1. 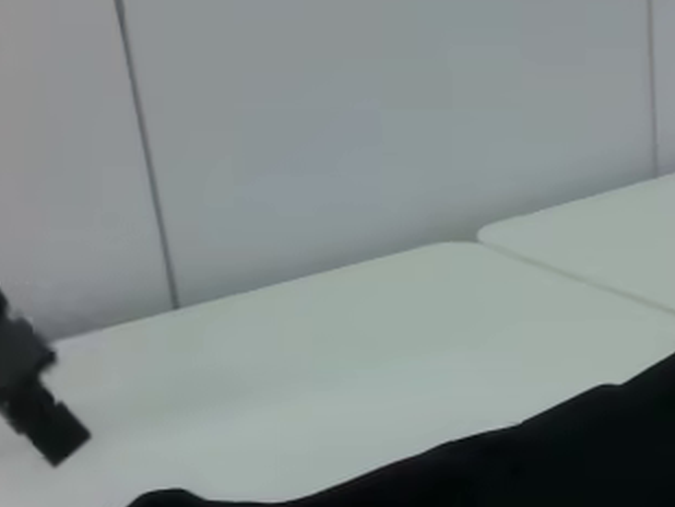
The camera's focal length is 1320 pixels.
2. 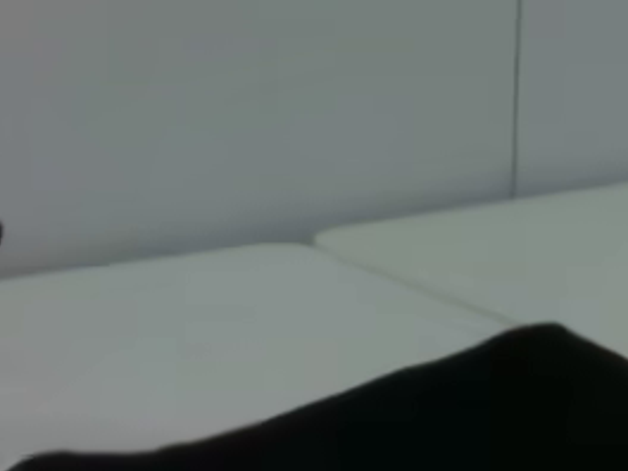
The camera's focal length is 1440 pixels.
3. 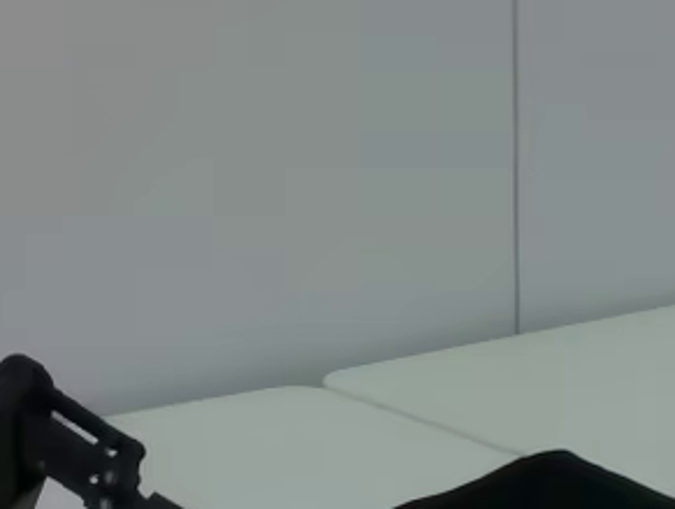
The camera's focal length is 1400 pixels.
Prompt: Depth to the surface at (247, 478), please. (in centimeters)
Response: 69.9

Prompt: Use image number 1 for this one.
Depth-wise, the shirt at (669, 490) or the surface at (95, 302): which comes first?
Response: shirt at (669, 490)

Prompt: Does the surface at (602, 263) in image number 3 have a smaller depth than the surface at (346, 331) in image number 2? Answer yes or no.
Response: no

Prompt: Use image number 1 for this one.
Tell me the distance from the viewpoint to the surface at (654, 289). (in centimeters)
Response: 76.7

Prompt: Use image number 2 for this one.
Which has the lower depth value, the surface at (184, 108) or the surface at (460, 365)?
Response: surface at (460, 365)

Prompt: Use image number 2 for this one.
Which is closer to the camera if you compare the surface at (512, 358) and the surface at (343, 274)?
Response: surface at (512, 358)

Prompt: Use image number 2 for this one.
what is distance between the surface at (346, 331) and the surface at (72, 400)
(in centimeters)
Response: 15.1

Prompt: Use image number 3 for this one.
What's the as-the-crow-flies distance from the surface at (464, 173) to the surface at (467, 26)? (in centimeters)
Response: 9.7

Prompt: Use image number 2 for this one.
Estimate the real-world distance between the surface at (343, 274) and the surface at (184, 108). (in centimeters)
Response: 14.6

